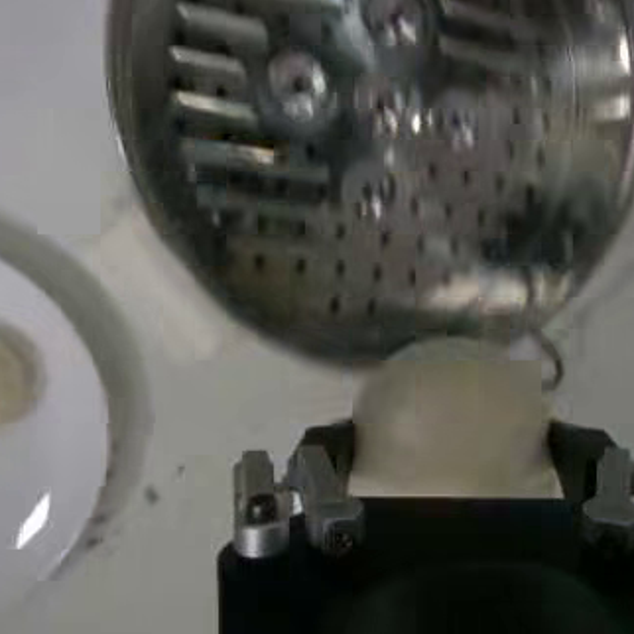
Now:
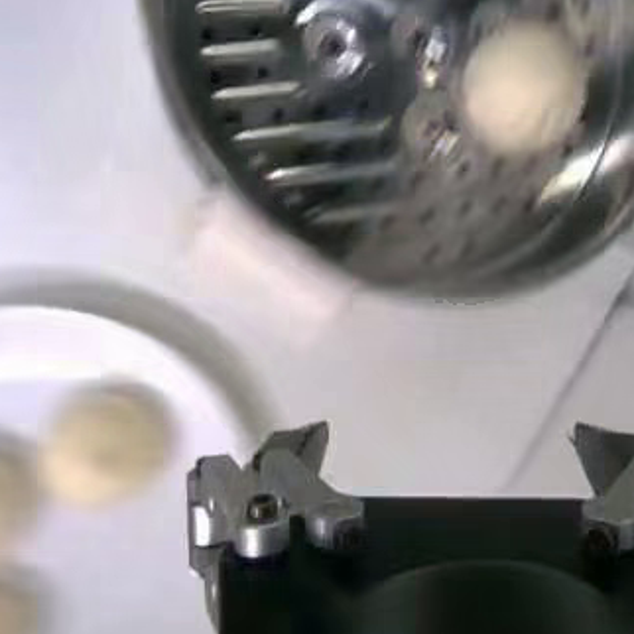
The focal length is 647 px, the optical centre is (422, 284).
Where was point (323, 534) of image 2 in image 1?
on the gripper
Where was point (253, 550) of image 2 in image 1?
on the gripper
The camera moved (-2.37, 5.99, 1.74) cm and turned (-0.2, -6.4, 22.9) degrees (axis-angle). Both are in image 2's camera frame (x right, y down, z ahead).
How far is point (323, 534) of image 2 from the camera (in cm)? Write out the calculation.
Same point in image 1: it moves with the camera, so can't triangulate
Estimated depth ≈ 14.7 cm
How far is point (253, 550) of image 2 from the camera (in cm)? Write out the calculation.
Same point in image 1: it moves with the camera, so can't triangulate
Estimated depth ≈ 14.2 cm
